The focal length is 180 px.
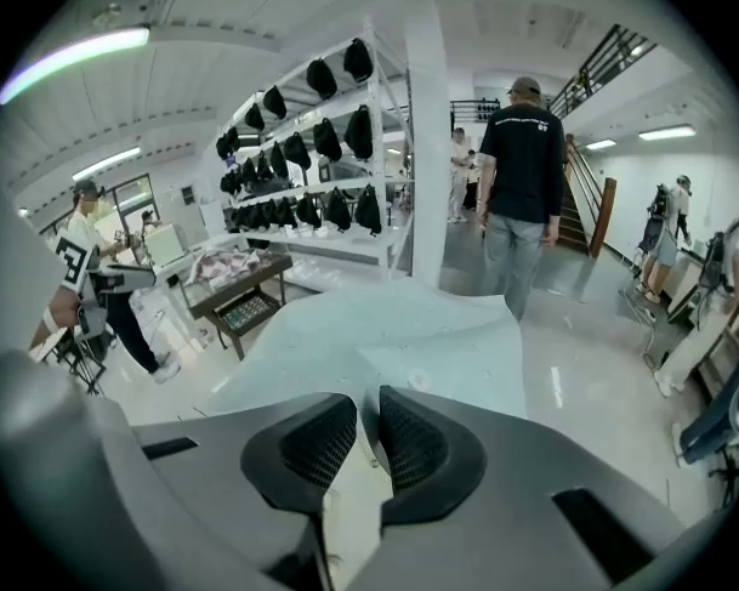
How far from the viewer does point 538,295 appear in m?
1.187

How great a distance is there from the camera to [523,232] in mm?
849

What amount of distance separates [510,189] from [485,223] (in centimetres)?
27.8

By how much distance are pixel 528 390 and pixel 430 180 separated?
59.42 inches

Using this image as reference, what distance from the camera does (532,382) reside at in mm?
863

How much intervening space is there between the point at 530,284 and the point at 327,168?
1.703 meters

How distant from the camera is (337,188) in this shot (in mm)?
1001

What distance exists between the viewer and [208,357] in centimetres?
122.9

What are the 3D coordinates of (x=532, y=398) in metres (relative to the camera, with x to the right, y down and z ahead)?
(0.967, 0.615, 0.786)

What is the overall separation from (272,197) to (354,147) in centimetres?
92.5

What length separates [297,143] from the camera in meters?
0.913

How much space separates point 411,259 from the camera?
59.46 inches

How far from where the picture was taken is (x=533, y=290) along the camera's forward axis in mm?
1199

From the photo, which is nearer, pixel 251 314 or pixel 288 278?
pixel 251 314

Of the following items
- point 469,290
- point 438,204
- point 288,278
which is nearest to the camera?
point 438,204

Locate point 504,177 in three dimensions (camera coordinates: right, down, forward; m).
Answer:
(0.757, -0.670, 0.794)

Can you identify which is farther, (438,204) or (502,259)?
(438,204)

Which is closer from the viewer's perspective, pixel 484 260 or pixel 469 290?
pixel 484 260

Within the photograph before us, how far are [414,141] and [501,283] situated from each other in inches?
45.02

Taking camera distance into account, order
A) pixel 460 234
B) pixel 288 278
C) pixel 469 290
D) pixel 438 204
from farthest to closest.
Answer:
pixel 460 234, pixel 288 278, pixel 469 290, pixel 438 204

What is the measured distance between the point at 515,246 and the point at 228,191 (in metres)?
2.621

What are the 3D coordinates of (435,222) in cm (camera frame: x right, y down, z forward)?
(48.1, -53.9, 126.0)

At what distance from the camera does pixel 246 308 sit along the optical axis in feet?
3.815
